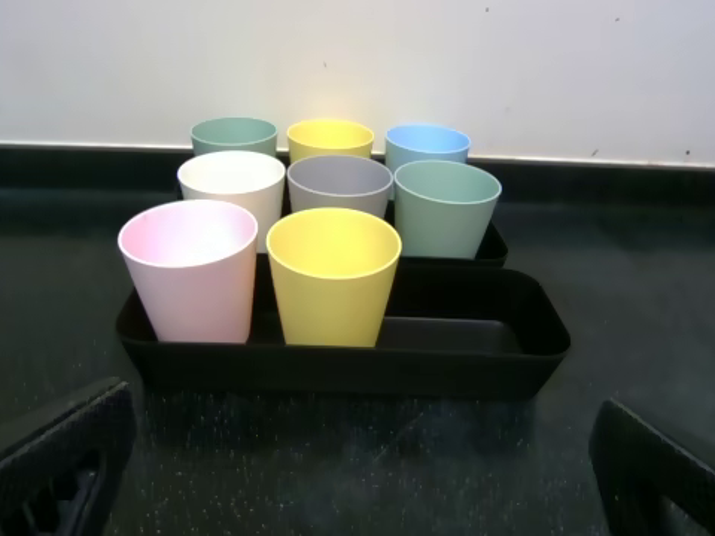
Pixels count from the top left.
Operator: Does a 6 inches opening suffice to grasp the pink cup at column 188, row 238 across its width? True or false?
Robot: True.
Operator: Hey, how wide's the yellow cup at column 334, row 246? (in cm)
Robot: 6.2 centimetres.
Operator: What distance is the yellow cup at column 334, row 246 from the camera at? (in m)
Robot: 0.302 metres.
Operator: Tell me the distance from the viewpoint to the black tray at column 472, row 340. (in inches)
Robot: 13.3 inches.
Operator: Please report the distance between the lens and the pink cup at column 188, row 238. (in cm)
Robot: 30.1 centimetres.
